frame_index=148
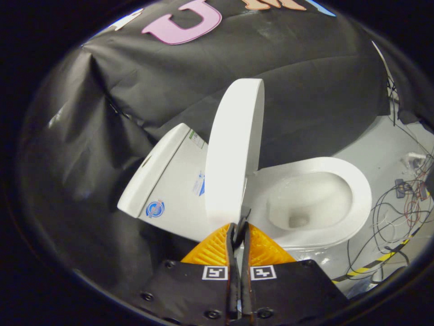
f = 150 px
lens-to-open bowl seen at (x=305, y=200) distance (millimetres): 439
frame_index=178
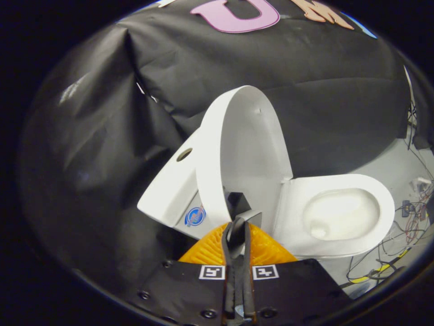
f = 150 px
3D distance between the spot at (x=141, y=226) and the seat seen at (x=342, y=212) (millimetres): 663
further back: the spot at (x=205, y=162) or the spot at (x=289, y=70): spot at (x=289, y=70)
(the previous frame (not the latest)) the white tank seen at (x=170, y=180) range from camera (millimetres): 378
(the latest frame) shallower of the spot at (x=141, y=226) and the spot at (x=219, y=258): spot at (x=219, y=258)
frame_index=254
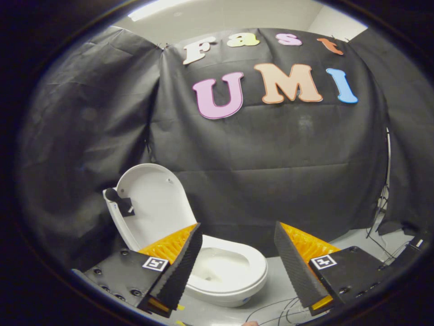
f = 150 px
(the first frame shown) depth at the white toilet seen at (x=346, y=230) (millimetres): 202
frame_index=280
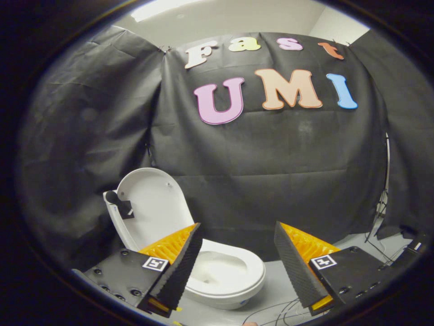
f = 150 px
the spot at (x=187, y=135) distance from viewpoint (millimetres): 886
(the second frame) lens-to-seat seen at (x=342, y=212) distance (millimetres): 350
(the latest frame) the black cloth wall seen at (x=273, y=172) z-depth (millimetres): 740
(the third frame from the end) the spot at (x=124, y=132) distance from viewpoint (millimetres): 445
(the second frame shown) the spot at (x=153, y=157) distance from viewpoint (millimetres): 493
